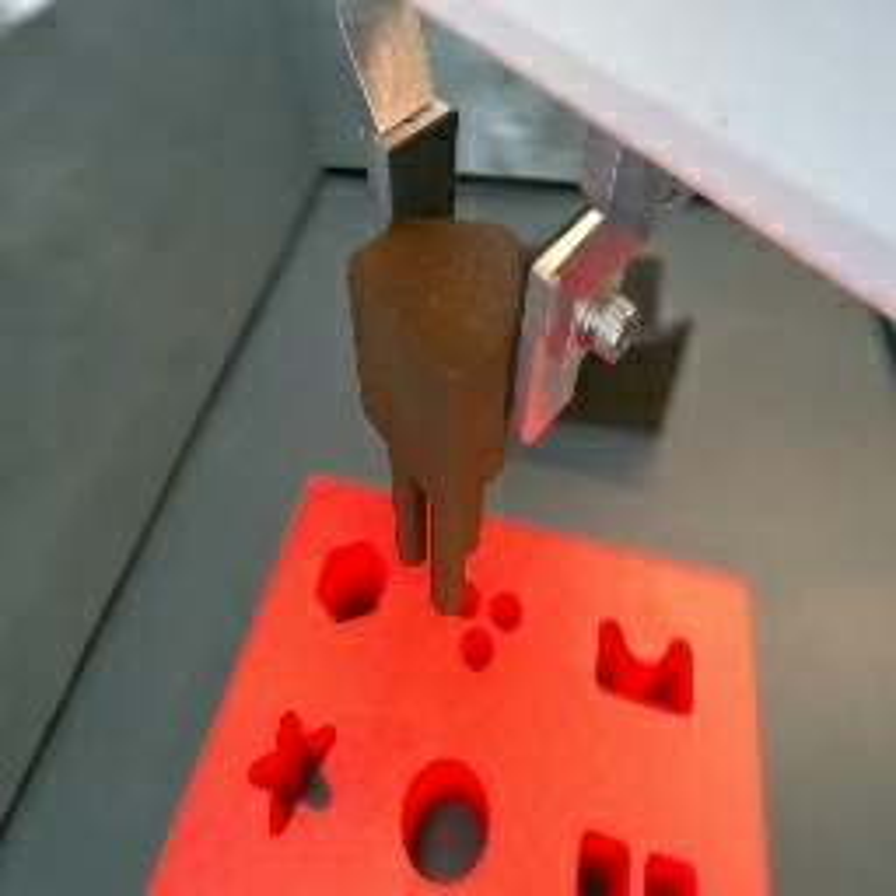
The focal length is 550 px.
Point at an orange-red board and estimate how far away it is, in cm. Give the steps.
Location: (596, 715)
Edges: (229, 687), (754, 687)
Span in the image = 754 − 229 = 525 px
Actual span ≈ 23.6 cm
Depth = focal length × actual span / span in the image = 550 × 23.6 / 525 = 24.7 cm
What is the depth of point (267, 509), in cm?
36.3
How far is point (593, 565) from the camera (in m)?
0.27
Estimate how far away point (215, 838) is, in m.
0.22
